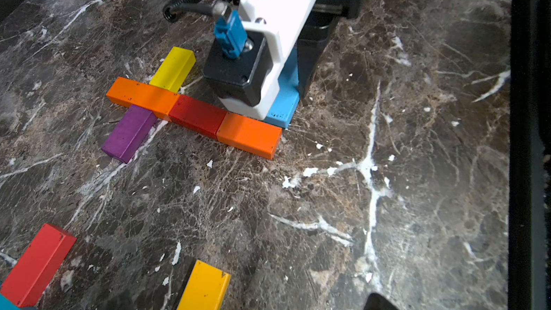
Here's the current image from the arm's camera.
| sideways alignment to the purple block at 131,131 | left by 12.0 cm |
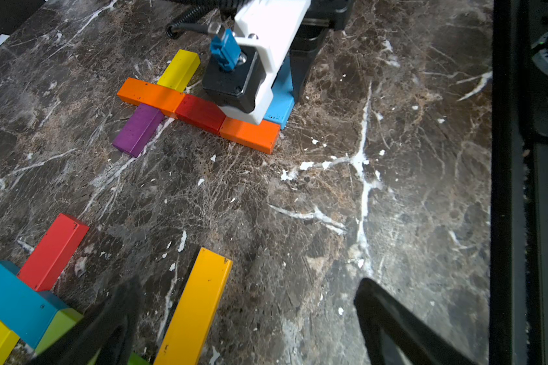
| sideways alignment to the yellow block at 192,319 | left by 4.1 cm |
